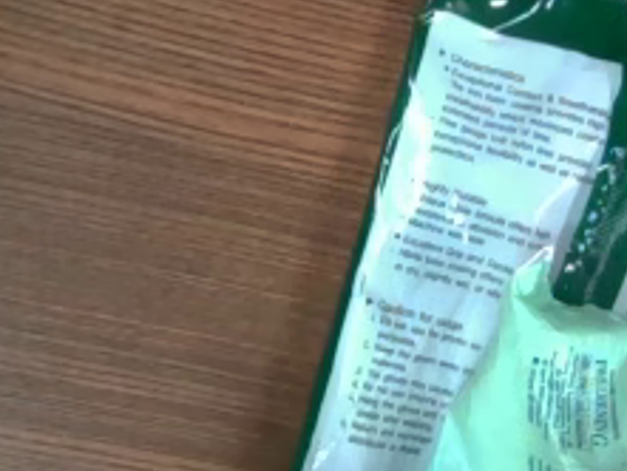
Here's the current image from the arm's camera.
Operator: From the camera, how far is the spot at pixel [9, 245], in millimetres? A rough figure will do. Say it as you would aloud.
Robot: two hundred forty-three millimetres
Operator: From the camera, how far is the spot at pixel [112, 43], in millimetres? A rough figure will do. Say it as you would aloud.
Robot: two hundred forty-three millimetres
Operator: From the camera, how far is the spot at pixel [407, 262], in millimetres? A rough figure will do. Say it as you would aloud.
Robot: two hundred forty-two millimetres
Operator: From the camera, how far is the spot at pixel [588, 131], in millimetres? A rough figure will do. Say it as you would aloud.
Robot: two hundred forty-six millimetres
Operator: From the camera, how far is the spot at pixel [259, 194], in millimetres? A rough figure will do. Say it as you would aloud.
Robot: two hundred fifty-one millimetres
Operator: From the camera, how far is the spot at pixel [557, 168], in millimetres? A rough figure will do. Say it as you would aloud.
Robot: two hundred forty-five millimetres
